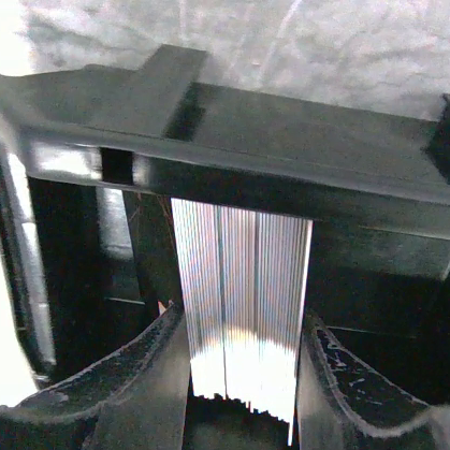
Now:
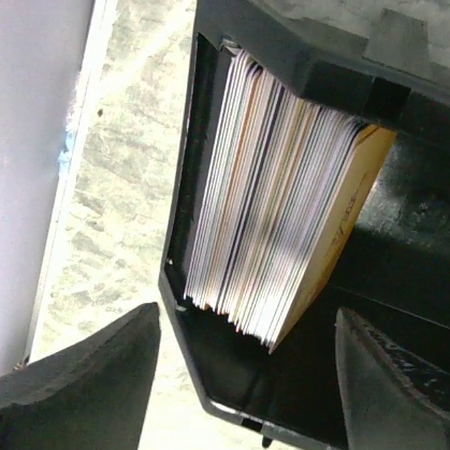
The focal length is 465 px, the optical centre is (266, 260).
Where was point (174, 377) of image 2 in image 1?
out of view
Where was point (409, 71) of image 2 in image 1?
moved
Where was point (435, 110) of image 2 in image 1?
moved
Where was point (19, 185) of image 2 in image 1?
out of view
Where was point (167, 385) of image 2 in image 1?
out of view
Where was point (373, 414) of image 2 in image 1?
on the gripper
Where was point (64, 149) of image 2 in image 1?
out of view
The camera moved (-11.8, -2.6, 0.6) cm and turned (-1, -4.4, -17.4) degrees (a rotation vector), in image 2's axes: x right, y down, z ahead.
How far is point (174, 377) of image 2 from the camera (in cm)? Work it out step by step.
Match in image 1: out of view, so can't triangulate
Estimated depth ≈ 28.4 cm
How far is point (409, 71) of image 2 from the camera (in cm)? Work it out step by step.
Match in image 1: it moved, so can't triangulate
Estimated depth ≈ 8.4 cm
